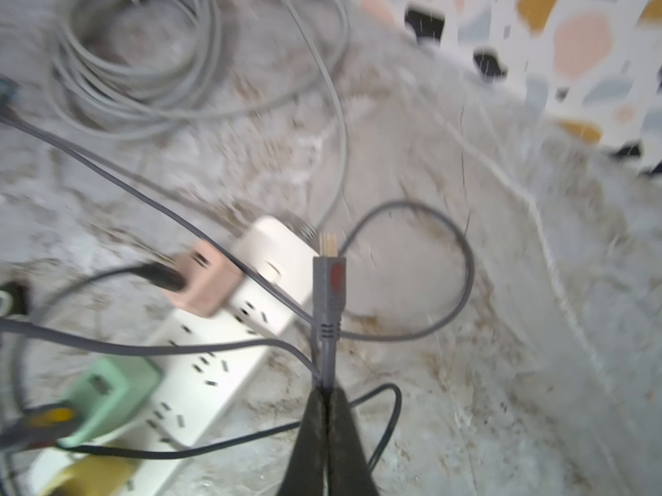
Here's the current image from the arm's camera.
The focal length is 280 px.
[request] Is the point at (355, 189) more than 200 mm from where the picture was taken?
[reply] Yes
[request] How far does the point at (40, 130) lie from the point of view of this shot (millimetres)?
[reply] 277
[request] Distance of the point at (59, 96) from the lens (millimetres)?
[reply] 287
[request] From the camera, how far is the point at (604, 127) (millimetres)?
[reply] 349
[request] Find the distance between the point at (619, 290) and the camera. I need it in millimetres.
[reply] 284
